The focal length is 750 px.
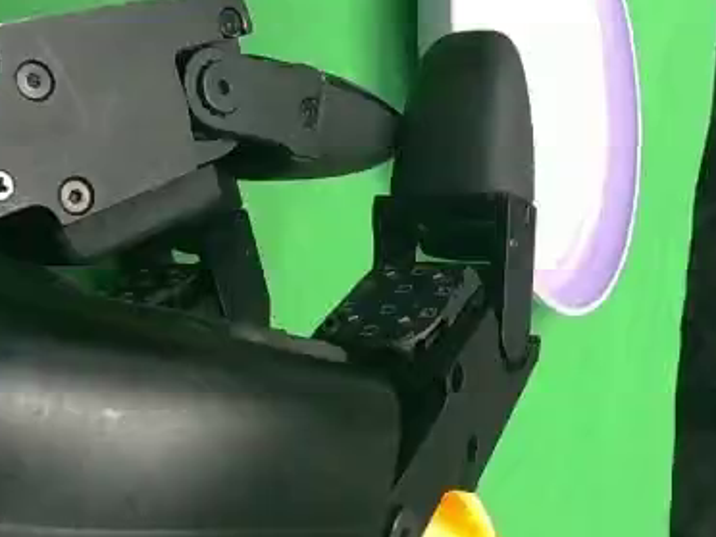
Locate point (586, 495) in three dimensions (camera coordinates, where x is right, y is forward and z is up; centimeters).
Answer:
(9.5, 31.5, -9.4)

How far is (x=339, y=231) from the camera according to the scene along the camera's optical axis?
0.205 metres

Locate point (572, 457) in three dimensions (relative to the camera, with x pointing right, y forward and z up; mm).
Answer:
(88, 308, -76)

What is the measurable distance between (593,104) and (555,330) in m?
0.100

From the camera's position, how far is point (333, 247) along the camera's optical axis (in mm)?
204

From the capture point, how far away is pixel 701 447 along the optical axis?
55.7cm

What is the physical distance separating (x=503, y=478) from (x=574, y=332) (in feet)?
0.249

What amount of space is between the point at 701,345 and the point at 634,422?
0.296 m

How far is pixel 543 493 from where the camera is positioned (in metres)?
0.289

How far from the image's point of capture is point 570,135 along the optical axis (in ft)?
0.992

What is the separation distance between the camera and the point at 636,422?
1.160 feet

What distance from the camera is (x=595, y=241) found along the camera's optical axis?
12.00 inches

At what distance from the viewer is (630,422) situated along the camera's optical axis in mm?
350
